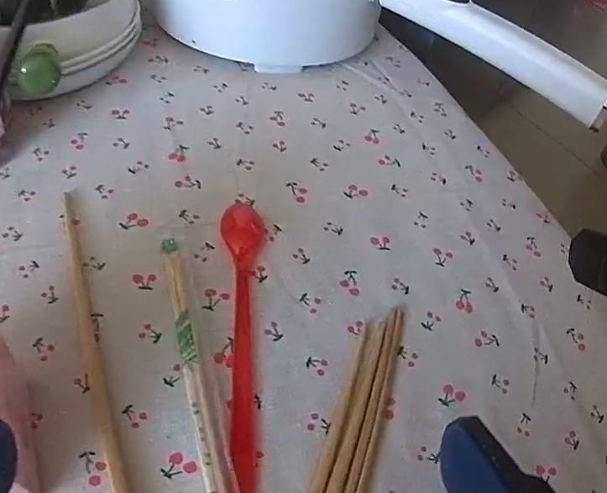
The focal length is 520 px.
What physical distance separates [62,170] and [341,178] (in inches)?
7.61

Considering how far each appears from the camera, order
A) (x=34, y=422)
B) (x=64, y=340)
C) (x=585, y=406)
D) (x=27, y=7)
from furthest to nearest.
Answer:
(x=585, y=406), (x=64, y=340), (x=34, y=422), (x=27, y=7)

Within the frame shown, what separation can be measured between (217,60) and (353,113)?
127 millimetres

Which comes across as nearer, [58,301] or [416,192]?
[58,301]

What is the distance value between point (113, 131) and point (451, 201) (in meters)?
0.251

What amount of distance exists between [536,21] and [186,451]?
996mm

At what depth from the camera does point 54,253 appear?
0.281 meters

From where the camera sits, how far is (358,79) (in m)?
0.447

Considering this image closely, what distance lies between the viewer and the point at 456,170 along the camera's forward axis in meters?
0.392

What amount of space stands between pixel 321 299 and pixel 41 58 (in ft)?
0.768

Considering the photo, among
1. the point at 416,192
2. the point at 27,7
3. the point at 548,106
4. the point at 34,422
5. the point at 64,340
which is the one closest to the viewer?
the point at 27,7

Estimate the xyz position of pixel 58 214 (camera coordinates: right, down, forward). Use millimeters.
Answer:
(-153, -22, 298)

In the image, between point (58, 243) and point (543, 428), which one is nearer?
point (543, 428)

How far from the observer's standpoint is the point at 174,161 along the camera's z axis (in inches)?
13.53

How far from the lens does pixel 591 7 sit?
190.8 cm

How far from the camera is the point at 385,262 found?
1.060 ft

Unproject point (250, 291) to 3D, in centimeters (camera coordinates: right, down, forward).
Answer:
(-3.0, 2.5, 29.1)

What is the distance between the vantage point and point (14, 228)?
28.5 centimetres

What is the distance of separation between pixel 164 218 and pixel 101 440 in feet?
0.475

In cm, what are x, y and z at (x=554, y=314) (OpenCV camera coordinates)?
(17.2, 4.3, 31.9)

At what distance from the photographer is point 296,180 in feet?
1.159

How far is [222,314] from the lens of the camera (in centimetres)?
27.9

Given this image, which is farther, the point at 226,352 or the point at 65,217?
the point at 65,217
